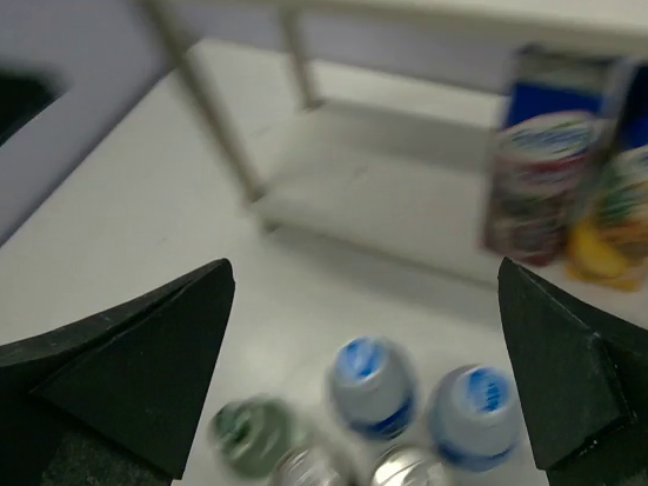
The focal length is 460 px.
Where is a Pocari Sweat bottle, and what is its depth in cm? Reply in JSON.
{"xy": [372, 379], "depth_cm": 28.1}
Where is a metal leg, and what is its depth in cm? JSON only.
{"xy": [171, 34], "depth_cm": 36.6}
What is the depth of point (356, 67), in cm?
76.1
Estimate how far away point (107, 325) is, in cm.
9.0
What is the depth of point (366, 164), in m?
0.559
